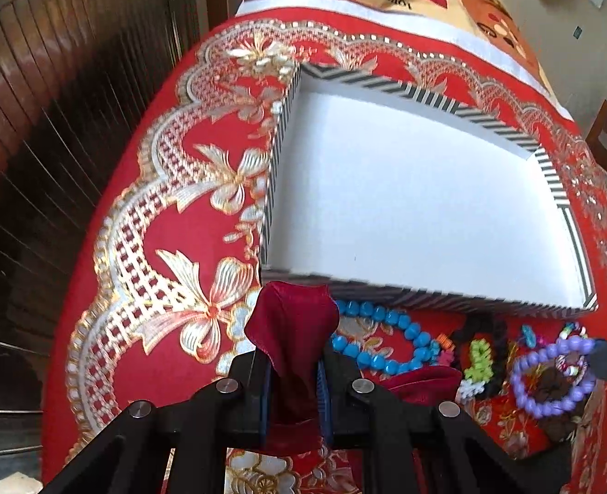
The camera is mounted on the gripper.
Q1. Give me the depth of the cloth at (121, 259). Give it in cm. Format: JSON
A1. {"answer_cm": 17.3}

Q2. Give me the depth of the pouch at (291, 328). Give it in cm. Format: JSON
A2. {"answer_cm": 8.9}

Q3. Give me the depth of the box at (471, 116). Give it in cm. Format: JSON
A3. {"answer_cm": 26.5}

